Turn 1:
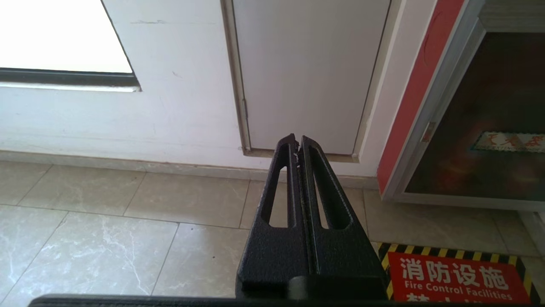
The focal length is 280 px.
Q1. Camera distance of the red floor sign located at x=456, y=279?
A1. About 1124 mm.

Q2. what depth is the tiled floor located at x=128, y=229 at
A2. 1328 mm or so.

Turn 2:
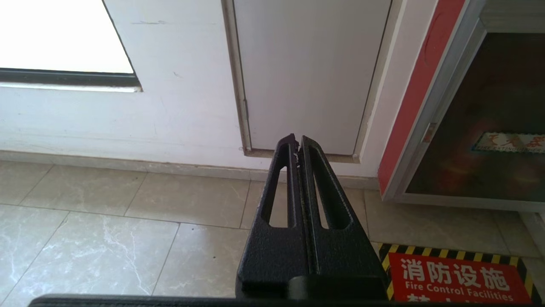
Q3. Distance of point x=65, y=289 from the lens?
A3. Point x=65, y=289 sits about 1149 mm away.

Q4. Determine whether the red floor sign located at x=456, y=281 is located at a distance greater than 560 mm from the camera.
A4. yep

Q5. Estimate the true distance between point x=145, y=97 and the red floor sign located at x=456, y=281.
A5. ~1517 mm

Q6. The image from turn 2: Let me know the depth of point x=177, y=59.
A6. 1054 mm, roughly.

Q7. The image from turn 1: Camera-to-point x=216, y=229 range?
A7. I'd estimate 1317 mm.

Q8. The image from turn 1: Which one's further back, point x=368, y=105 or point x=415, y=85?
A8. Point x=368, y=105 is the farther one.

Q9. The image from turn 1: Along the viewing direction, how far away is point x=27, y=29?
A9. About 1120 mm.

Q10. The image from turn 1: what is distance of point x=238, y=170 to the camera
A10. That's 1477 mm.

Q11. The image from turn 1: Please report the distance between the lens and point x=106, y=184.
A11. It's about 1522 mm away.

